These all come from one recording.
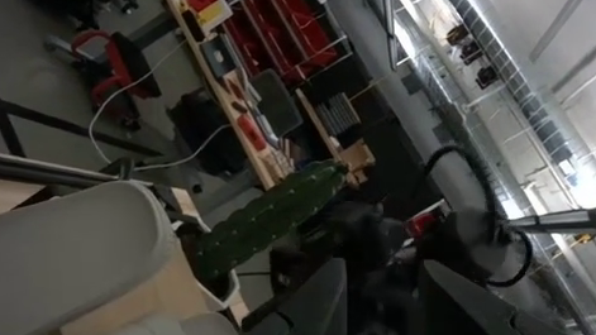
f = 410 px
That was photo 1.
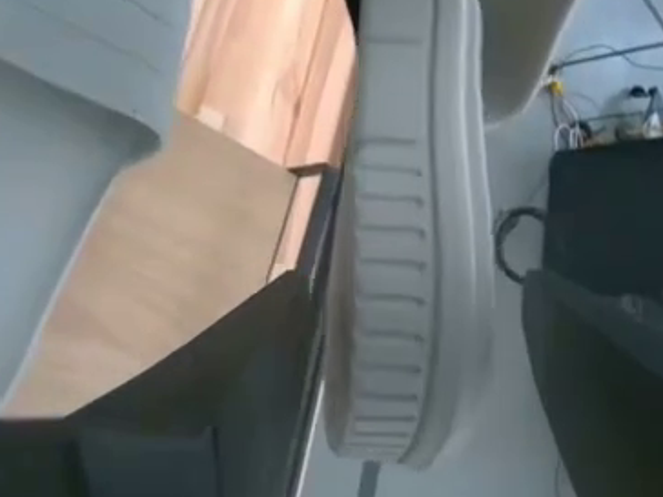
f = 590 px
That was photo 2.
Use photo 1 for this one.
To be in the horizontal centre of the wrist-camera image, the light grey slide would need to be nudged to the right.
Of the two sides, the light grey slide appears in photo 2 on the left.
